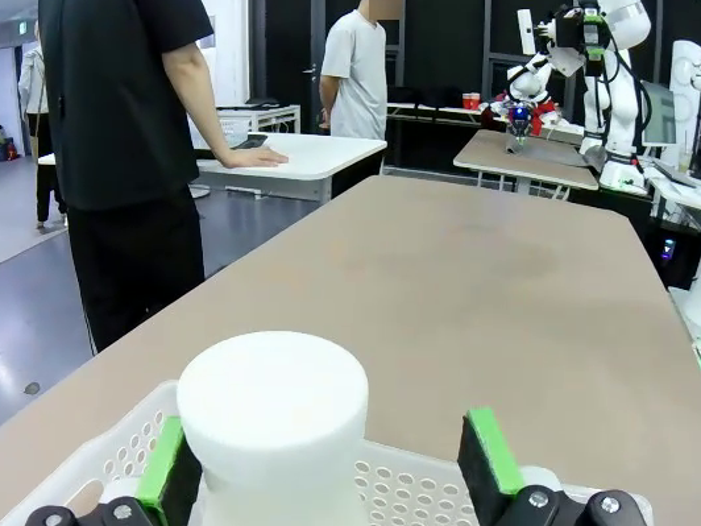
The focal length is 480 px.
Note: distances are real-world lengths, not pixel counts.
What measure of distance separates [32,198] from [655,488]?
550.0cm

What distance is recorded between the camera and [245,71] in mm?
5450

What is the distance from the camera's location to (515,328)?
48.9cm

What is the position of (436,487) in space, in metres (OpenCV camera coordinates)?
(0.045, 0.113, 0.222)

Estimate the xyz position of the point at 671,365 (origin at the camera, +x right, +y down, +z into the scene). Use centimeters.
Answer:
(34.4, 10.3, 42.0)

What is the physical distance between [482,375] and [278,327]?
0.206 m

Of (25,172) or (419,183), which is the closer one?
(419,183)

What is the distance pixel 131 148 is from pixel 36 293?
202.5cm

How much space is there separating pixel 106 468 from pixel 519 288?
509mm

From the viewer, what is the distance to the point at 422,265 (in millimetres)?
632

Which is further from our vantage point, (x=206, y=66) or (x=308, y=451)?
(x=206, y=66)

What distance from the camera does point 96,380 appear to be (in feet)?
1.234

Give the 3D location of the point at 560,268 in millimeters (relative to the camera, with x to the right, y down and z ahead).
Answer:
(305, 4, 646)

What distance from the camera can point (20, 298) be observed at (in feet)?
7.792

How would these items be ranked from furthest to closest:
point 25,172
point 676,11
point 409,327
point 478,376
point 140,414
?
point 25,172 > point 676,11 > point 409,327 > point 478,376 > point 140,414

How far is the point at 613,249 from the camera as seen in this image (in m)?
0.729

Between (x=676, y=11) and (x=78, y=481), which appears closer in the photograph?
(x=78, y=481)

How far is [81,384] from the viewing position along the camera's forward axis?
368 millimetres

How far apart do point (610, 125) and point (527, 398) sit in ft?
5.855

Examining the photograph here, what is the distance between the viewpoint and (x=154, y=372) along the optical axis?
394 mm

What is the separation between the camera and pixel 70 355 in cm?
190.9

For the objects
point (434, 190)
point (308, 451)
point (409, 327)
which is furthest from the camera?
point (434, 190)

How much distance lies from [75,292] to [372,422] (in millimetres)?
2681
